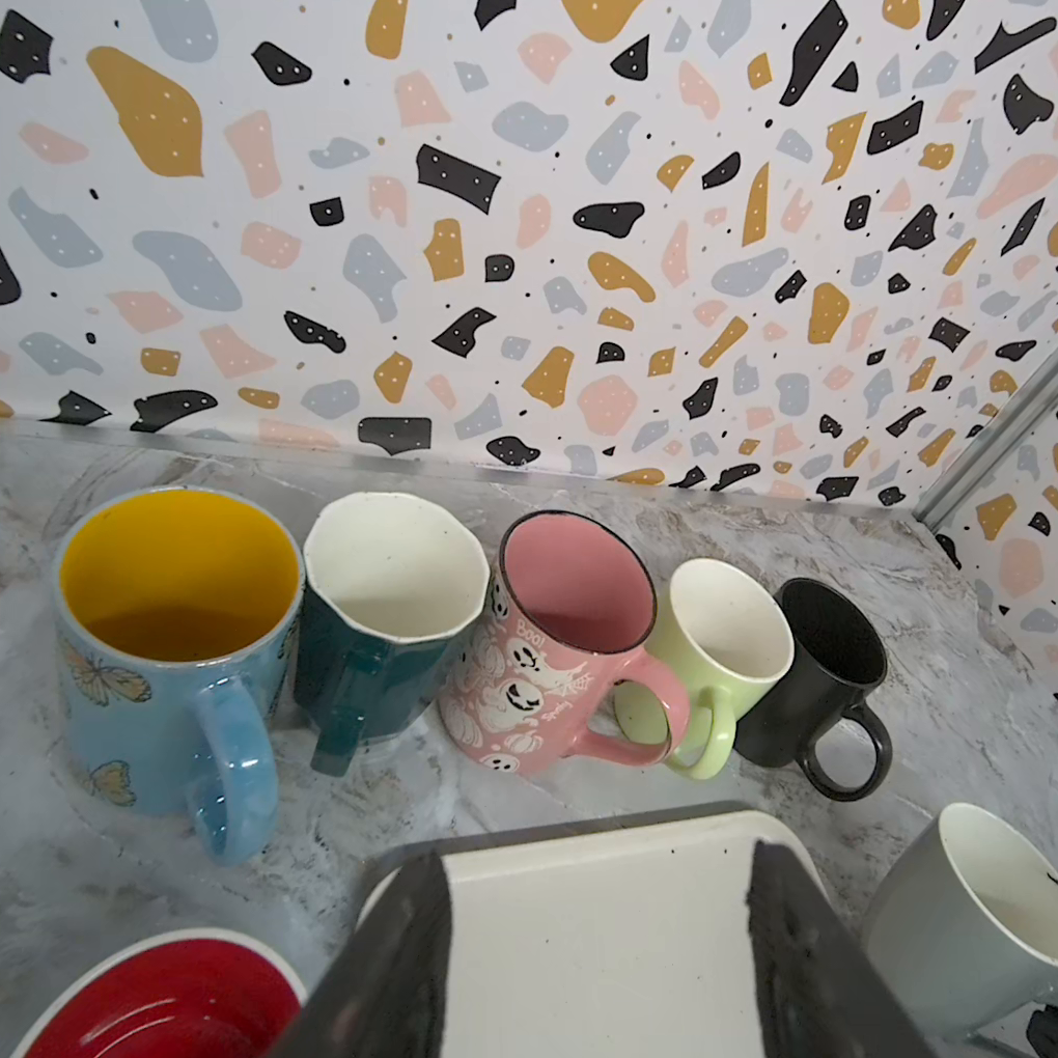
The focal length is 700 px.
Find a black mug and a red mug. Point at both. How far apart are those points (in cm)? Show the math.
Black mug: at (812, 702), depth ≈ 43.6 cm
Red mug: at (528, 698), depth ≈ 34.8 cm
Offset across the image ≈ 17.0 cm
Depth offset = 43.6 − 34.8 = 8.8 cm
Total distance = √(offset across the image² + depth offset²) = √(17.0² + 8.8²) = 19.1 cm
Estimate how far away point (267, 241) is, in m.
0.421
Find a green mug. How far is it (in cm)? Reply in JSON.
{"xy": [722, 607], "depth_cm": 44.4}
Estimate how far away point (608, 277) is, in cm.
52.0
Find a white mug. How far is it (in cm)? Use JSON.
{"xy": [978, 944], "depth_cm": 33.5}
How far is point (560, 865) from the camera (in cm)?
37.1
